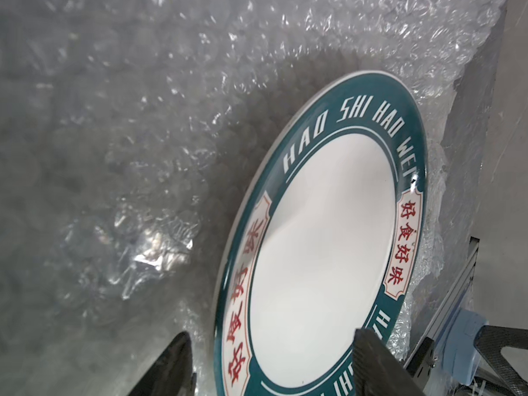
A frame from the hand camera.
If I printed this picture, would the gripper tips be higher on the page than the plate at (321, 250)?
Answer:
No.
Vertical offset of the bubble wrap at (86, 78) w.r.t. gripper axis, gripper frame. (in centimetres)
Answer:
Up: 7.9 cm.
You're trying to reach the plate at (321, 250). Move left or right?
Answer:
Right.
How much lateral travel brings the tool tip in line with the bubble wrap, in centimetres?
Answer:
Left: 4.5 cm.
